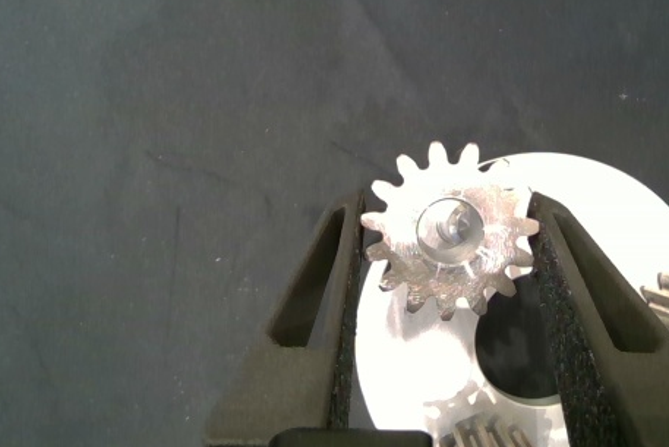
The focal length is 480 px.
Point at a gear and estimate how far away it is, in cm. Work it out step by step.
Location: (450, 223)
Edges: (375, 260), (522, 203)
Size in pixels = √((522 - 375)² + (260 - 203)²) = 158 px
Actual size ≈ 3.7 cm
Distance from the camera = focal length × actual size / size in pixels = 480 × 3.7 / 158 = 11.2 cm
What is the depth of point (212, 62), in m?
0.17
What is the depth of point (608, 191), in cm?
17.6
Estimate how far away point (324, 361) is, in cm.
7.3
